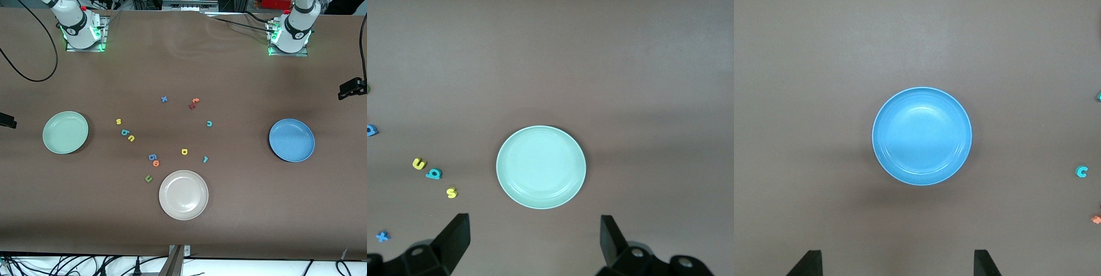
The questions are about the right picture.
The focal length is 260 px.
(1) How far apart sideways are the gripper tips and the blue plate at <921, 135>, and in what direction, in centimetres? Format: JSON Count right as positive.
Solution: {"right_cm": 2.2}
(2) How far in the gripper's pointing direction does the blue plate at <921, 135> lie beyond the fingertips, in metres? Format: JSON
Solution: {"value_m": 0.372}
